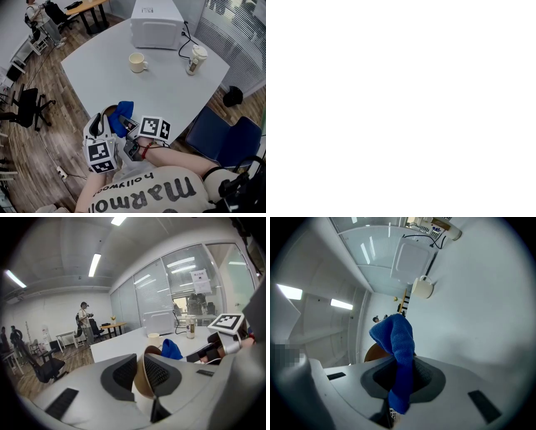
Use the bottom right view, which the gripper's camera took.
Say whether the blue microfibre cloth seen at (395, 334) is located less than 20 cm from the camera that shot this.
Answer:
Yes.
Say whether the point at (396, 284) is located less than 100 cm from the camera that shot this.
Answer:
No.
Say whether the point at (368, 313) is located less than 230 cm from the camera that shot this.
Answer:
No.
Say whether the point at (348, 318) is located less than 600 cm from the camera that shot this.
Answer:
Yes.
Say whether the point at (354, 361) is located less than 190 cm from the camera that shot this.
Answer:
No.
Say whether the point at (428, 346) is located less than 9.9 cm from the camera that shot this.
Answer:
No.
